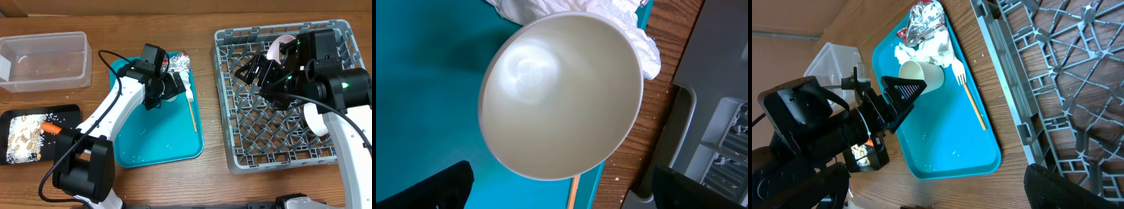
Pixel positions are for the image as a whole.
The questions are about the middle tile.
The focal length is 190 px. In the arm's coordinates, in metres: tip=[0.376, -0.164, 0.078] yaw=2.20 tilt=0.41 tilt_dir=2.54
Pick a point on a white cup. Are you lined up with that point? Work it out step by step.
White cup: at (562, 99)
Going straight down, the gripper lands at: (560, 171)
Error right in the image ≈ 0.018 m
Error up in the image ≈ 0.024 m
Image right, in the arm's axes = (cos(yaw), sin(yaw)) = (cos(2.20), sin(2.20)) = (-0.589, 0.808)
Image up, in the arm's axes = (-sin(yaw), cos(yaw)) = (-0.808, -0.589)
Move = error right × image right + error up × image up = 0.018 × (-0.589, 0.808) + 0.024 × (-0.808, -0.589) = (-0.030, 0.000) m
Target = tip + move = (0.376, -0.164) + (-0.030, 0.000) = (0.346, -0.164) m
Distance to move = √((-0.030)² + 0.000²) = 0.030 m
Lined up (within 0.02 m)? 0.030 ≥ 0.02, so no
